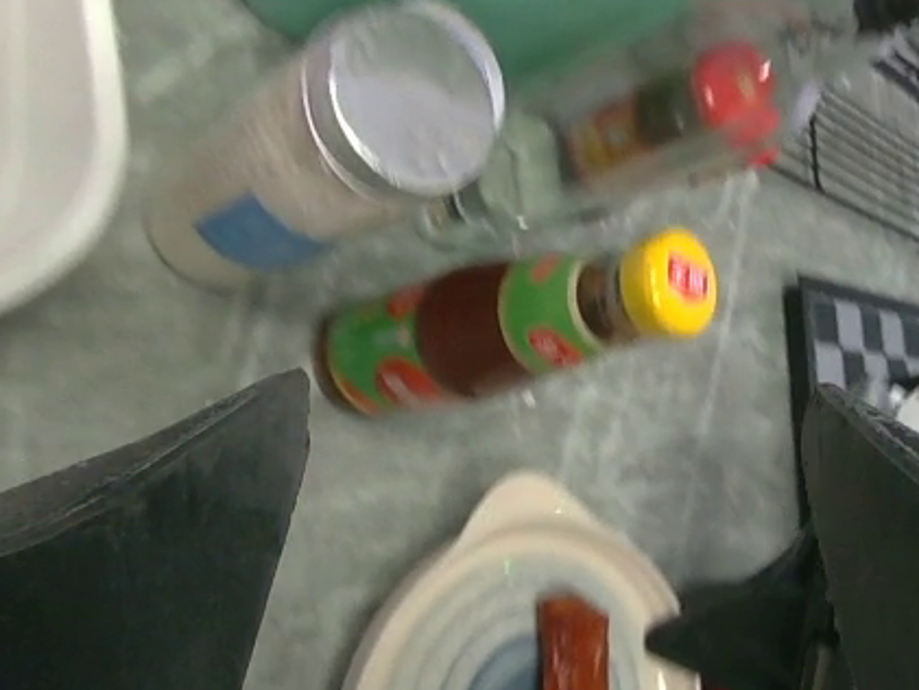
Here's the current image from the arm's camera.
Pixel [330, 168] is 5 inches above the table.
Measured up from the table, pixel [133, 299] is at 0 inches.
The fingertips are 9 inches off the table.
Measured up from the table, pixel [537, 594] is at 1 inch.
